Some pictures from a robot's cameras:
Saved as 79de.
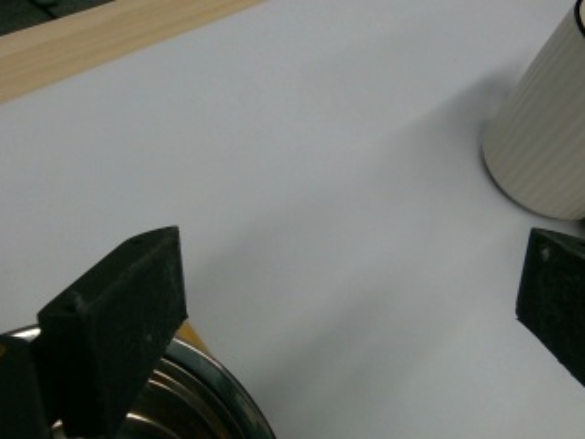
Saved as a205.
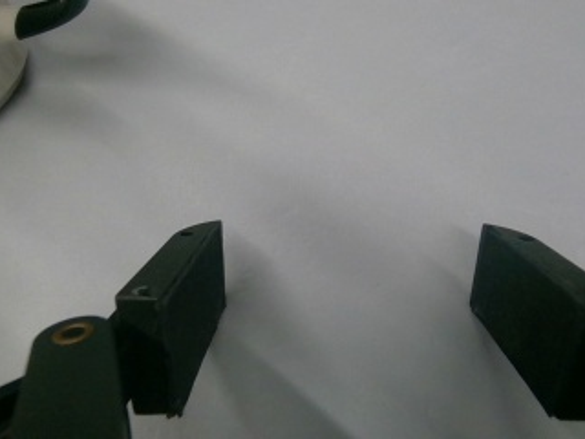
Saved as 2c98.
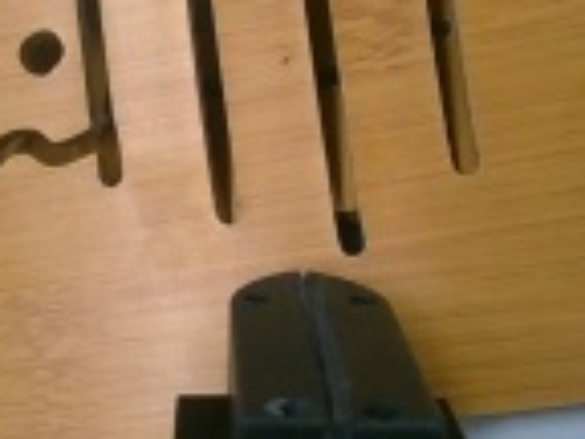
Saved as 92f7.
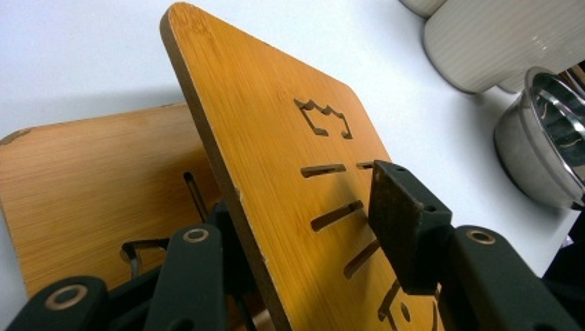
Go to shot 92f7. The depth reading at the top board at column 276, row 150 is 7.6 cm.
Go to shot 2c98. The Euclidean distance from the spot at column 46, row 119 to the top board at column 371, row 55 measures 4.7 cm.
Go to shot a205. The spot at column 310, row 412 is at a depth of 9.1 cm.
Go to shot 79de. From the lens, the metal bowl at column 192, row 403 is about 13.4 cm away.
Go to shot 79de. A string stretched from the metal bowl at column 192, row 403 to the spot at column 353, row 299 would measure 9.3 cm.
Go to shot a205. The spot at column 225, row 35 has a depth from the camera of 16.1 cm.
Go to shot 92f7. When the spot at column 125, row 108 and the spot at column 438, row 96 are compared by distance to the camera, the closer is the spot at column 125, row 108.
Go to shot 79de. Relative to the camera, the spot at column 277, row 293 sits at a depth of 19.6 cm.
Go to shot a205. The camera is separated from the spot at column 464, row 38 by 15.9 cm.
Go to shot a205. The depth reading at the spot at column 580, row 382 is 6.1 cm.
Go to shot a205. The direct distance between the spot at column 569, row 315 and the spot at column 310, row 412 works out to 5.8 cm.
